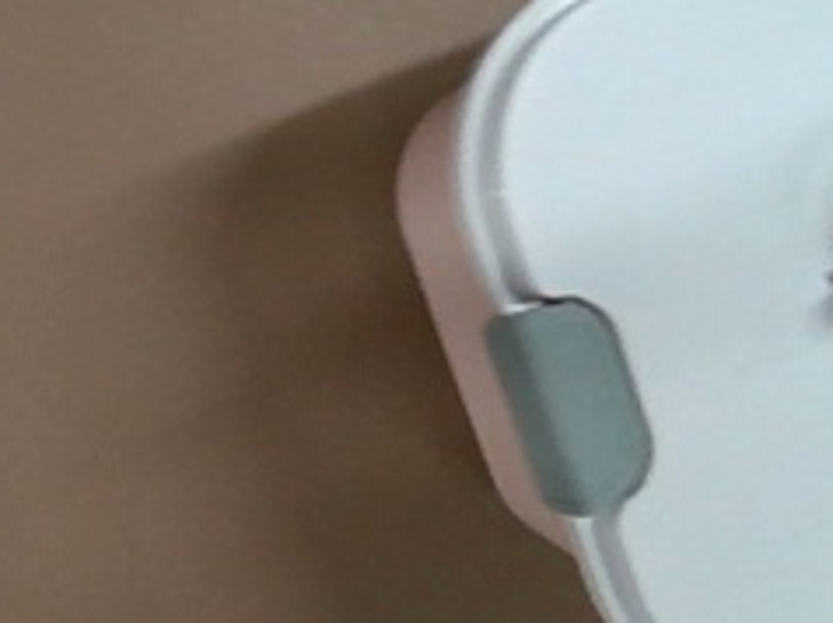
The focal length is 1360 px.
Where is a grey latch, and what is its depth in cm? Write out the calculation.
Position in the image: (568, 383)
Endpoints: (539, 304), (612, 509)
Size in pixels = sqrt((612 - 539)^2 + (509 - 304)^2) = 218 px
Actual size ≈ 6.6 cm
Depth = focal length * actual size / size in pixels = 1360 * 6.6 / 218 = 41.2 cm
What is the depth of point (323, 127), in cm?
54.5
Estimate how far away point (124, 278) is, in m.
0.533
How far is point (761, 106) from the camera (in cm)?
41.5
